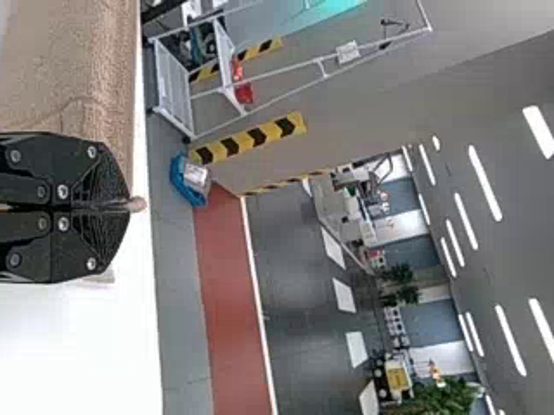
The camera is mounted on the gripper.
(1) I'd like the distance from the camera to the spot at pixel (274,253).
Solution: 3.811 metres
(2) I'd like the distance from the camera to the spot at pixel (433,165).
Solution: 9.447 metres
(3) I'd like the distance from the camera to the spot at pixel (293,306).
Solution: 3.915 metres
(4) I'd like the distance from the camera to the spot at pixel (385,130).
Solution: 2.534 metres
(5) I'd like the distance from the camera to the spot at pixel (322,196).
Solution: 7.217 metres
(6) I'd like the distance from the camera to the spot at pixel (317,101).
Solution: 2.263 metres
